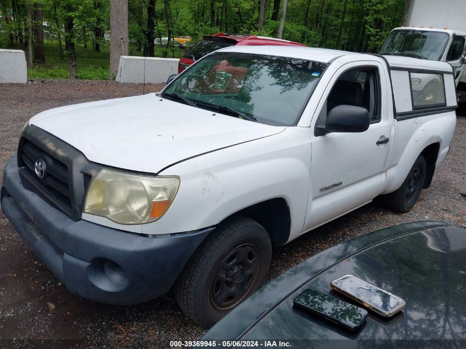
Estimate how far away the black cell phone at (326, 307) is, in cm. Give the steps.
Edges: (297, 295), (364, 323)
True span across the view ≈ 26.5 cm
Apparent span = sqrt((364 - 297)^2 + (323 - 295)^2) = 73 px
Focal length ≈ 400 px
Distance from the camera = focal length * true span / apparent span = 400 * 26.5 / 73 = 145.2 cm
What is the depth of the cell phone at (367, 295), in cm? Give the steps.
Edges: (335, 279), (400, 311)
True span across the view ≈ 28.1 cm
Apparent span = sqrt((400 - 335)^2 + (311 - 279)^2) = 72 px
Distance from the camera = focal length * true span / apparent span = 400 * 28.1 / 72 = 156.1 cm
